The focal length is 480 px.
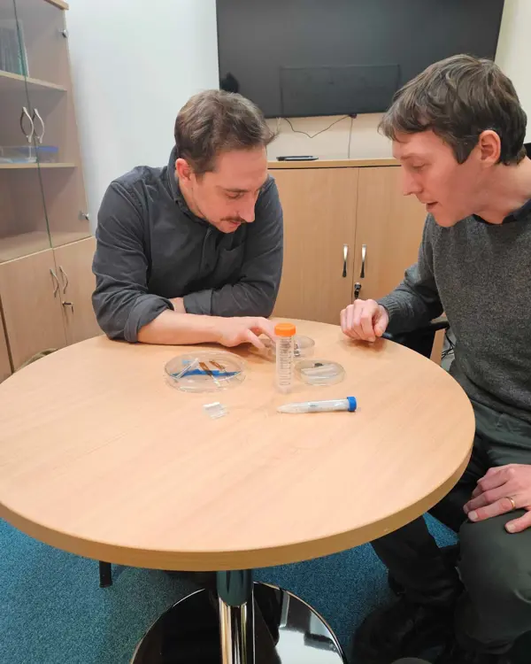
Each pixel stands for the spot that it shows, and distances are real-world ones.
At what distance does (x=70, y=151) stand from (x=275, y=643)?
2.55m

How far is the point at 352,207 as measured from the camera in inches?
91.8

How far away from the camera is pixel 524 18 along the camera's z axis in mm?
2248

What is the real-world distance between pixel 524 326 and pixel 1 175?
2604 mm

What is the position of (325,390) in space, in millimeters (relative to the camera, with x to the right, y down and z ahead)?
(115, 113, 926)

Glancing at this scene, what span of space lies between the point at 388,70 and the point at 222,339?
1920 mm

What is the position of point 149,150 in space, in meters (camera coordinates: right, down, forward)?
(-0.66, -1.02, 2.72)

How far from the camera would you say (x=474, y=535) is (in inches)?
34.8

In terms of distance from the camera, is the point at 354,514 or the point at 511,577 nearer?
the point at 354,514

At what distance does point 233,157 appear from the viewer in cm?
110

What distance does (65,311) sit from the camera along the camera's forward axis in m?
2.49

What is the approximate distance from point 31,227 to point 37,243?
10.3 inches

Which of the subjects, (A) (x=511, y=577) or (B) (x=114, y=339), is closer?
(A) (x=511, y=577)

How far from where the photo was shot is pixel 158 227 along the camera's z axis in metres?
1.26

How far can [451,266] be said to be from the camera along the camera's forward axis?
1146 mm

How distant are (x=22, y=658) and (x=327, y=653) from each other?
72 cm

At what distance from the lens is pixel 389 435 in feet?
2.55

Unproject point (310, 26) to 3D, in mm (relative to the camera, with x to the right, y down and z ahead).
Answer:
(215, -1473, 2316)

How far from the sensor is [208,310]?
1278mm

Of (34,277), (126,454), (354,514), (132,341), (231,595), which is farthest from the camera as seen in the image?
(34,277)

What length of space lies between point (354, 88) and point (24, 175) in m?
1.76

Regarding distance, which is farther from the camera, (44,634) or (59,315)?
(59,315)

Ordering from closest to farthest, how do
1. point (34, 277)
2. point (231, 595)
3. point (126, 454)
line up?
point (126, 454)
point (231, 595)
point (34, 277)
